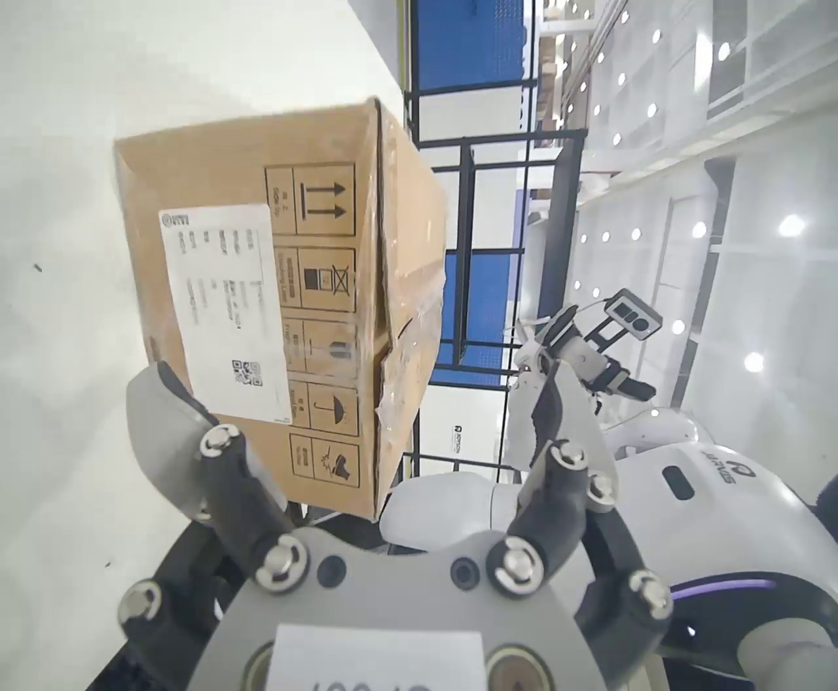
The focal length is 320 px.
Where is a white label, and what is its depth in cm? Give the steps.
Pixel: (223, 308)
Opposite edges: (213, 206), (237, 416)
Size in pixels = √((237 − 213)² + (416 − 206)²) = 211 px
True size ≈ 13.1 cm
Distance from the camera = focal length × true size ÷ size in pixels = 320 × 13.1 ÷ 211 = 19.9 cm
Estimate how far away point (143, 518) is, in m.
0.211
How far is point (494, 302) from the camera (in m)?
3.172
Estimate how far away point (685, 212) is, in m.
4.033
